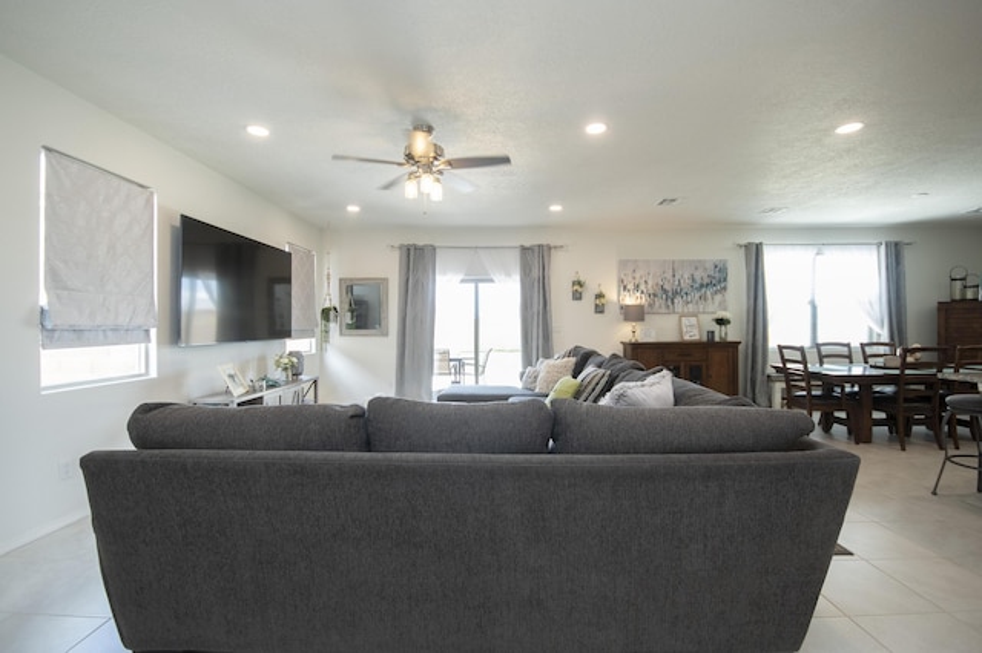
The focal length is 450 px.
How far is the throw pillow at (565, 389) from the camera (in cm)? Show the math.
Endpoints: (545, 401), (579, 381)
Real size ~ 30.7 cm
Size in pixels = sqrt((579 - 545)**2 + (401 - 381)**2) = 39 px
Depth = focal length * real size / size in pixels = 450 * 30.7 / 39 = 354.2 cm
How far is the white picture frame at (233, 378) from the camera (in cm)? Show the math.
Endpoints: (226, 363), (241, 395)
Real size ~ 30.9 cm
Size in pixels = sqrt((241 - 226)**2 + (395 - 363)**2) = 35 px
Depth = focal length * real size / size in pixels = 450 * 30.9 / 35 = 397.3 cm
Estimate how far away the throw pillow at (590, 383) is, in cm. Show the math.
Endpoints: (598, 368), (588, 402)
Real size ~ 26.8 cm
Size in pixels = sqrt((598 - 588)**2 + (402 - 368)**2) = 35 px
Depth = focal length * real size / size in pixels = 450 * 26.8 / 35 = 344.6 cm
